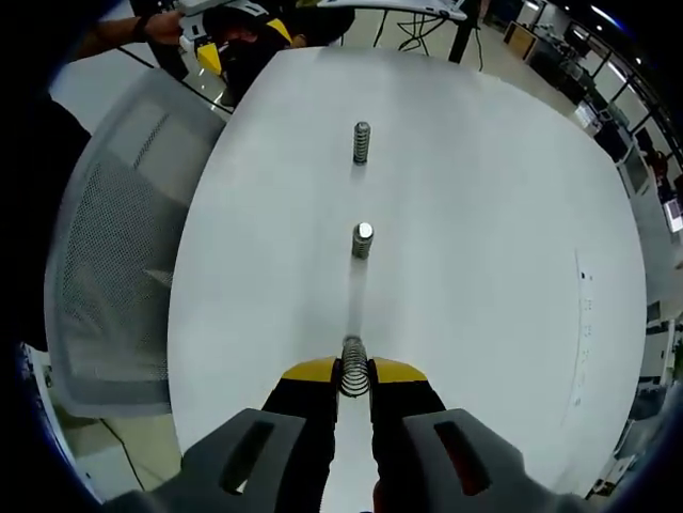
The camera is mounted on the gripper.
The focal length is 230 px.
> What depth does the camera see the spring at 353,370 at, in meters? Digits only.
0.110
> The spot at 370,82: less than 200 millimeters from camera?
nope
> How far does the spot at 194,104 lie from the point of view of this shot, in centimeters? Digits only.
21.0
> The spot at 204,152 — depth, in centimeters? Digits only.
26.0
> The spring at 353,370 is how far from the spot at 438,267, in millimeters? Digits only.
146
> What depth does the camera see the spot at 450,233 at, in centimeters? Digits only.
22.5
